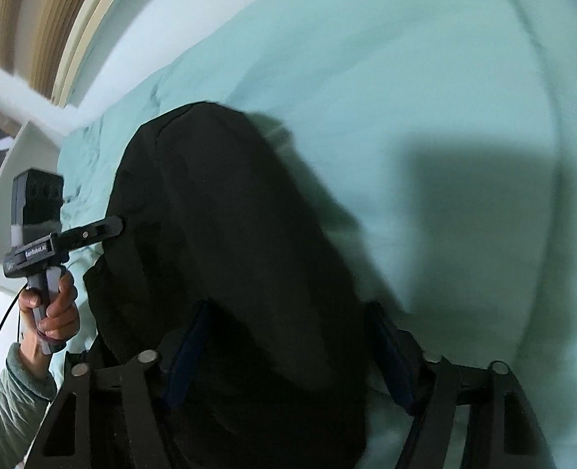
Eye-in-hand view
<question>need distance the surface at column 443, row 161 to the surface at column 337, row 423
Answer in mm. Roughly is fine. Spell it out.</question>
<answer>one hundred eleven millimetres</answer>
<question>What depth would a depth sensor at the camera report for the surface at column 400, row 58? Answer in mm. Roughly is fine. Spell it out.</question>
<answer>ninety-one millimetres</answer>
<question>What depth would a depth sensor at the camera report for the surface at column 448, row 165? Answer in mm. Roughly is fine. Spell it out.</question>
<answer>eighty-three millimetres</answer>
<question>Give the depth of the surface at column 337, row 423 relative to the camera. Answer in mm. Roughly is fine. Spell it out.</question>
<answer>seventy-nine millimetres</answer>
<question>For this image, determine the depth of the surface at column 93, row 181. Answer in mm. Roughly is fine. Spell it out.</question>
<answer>four hundred forty-one millimetres</answer>
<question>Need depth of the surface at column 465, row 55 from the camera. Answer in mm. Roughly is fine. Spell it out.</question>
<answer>sixty-nine millimetres</answer>
